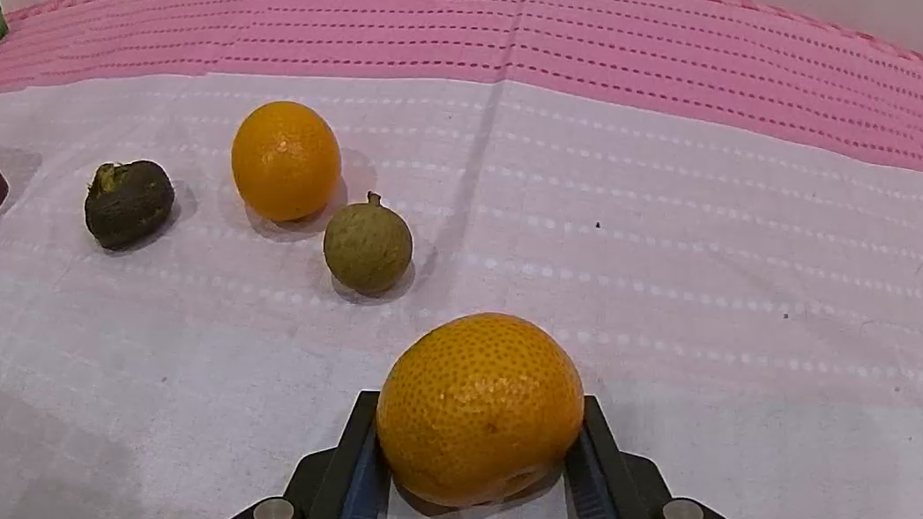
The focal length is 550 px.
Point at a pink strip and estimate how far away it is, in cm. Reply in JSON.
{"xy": [619, 38], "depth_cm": 25.3}
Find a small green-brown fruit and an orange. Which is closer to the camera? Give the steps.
Small green-brown fruit: at (364, 240), depth ≈ 13.9 cm
Orange: at (481, 404), depth ≈ 9.2 cm
Comparison: 9.2 < 13.9
Closer to the camera: orange
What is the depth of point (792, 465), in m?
0.118
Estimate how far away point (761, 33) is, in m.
0.267
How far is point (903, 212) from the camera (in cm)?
18.1
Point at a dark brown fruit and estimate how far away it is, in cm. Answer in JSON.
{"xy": [129, 201], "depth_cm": 15.0}
